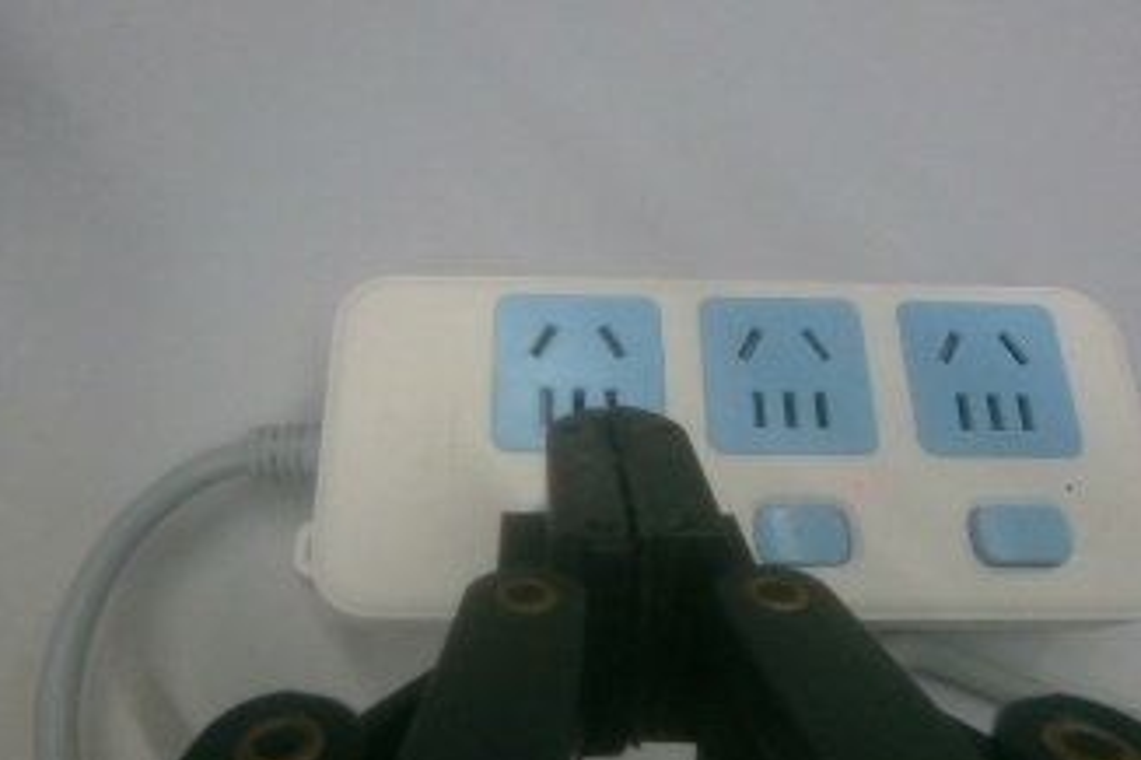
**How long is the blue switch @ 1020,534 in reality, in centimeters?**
Roughly 1.9 cm at its longest.

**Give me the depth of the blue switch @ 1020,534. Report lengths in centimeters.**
The depth is 14.3 cm.

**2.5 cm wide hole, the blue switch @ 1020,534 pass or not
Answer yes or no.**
Yes

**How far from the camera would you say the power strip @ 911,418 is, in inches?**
About 6.0 in.

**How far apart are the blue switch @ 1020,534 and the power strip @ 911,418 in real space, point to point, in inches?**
I'd say 1.1 in.

